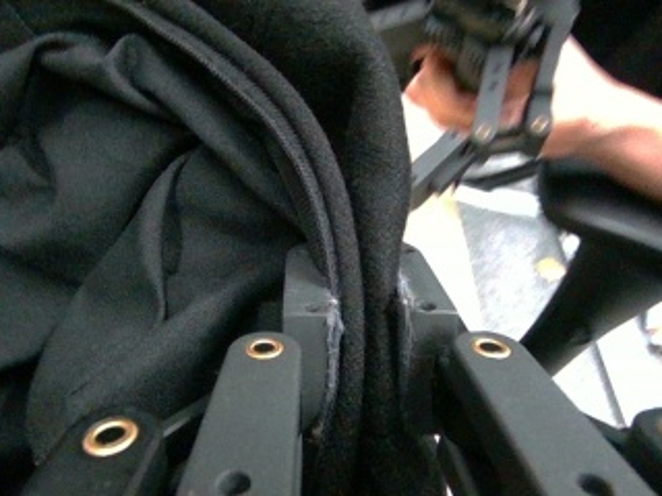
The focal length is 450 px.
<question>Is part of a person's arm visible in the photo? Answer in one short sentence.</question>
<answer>Yes, part of a person's arm is visible at the upper right.</answer>
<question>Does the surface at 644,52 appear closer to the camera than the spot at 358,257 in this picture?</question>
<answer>No.</answer>
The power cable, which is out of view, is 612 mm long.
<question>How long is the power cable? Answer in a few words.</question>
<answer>612 mm</answer>
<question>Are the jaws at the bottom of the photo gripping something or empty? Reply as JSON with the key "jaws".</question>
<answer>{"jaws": "gripping something"}</answer>
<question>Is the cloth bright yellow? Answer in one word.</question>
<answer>No</answer>
